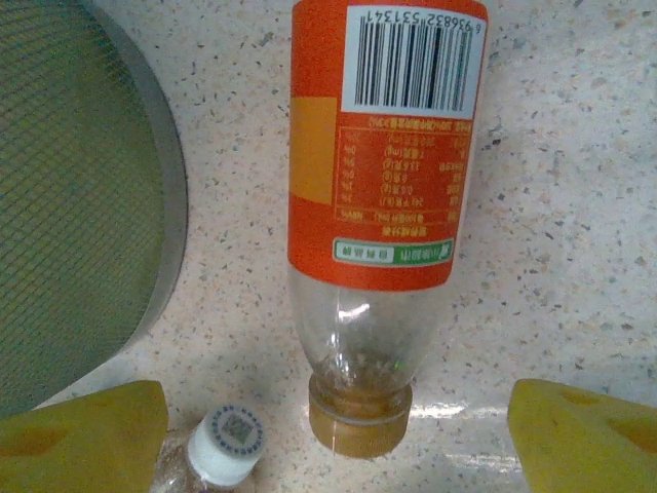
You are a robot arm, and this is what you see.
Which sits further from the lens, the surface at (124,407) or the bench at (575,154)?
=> The bench at (575,154) is the farther one.
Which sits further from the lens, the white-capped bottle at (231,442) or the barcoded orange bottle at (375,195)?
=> The white-capped bottle is the farther one.
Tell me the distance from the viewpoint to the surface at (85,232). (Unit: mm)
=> Looks like 145 mm.
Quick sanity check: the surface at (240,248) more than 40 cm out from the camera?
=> No
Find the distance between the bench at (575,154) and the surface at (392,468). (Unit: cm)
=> Around 15.5 cm, point to point.
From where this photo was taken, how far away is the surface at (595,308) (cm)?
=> About 14.7 cm from the camera.
